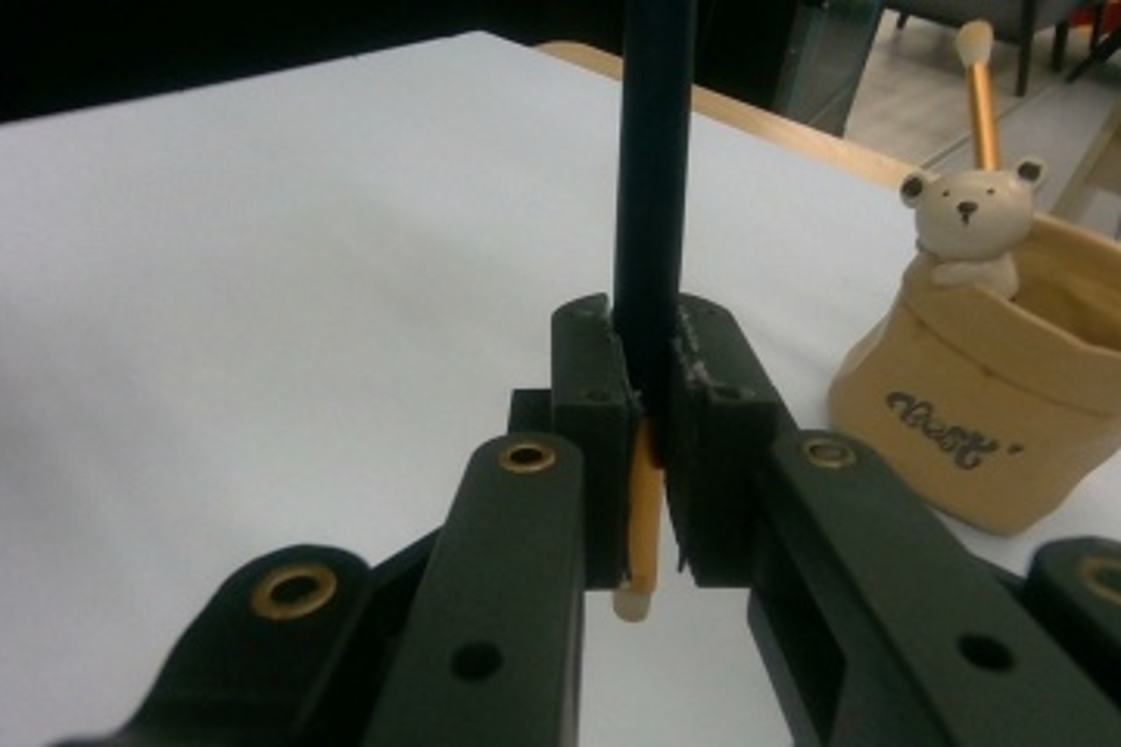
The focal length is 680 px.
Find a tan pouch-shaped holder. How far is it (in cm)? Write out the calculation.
Location: (994, 390)
Edges: (906, 275), (1120, 442)
Size in pixels = sqrt((1120 - 906)**2 + (442 - 275)**2) = 271 px
Real size ~ 7.4 cm
Depth = focal length * real size / size in pixels = 680 * 7.4 / 271 = 18.6 cm
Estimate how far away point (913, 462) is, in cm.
21.5
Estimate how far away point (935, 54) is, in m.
3.187
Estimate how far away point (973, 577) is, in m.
0.057
